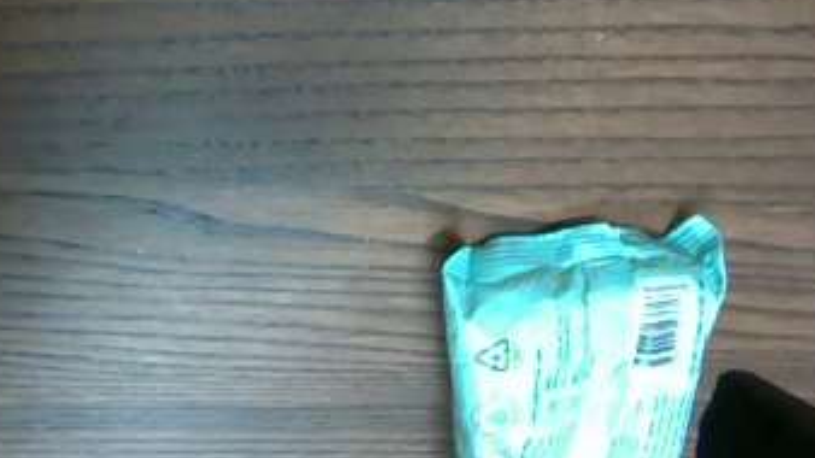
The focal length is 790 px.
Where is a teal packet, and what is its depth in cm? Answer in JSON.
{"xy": [582, 304], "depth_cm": 20.0}
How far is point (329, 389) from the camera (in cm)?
22.6
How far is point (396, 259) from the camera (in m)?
0.210
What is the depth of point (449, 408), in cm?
23.8
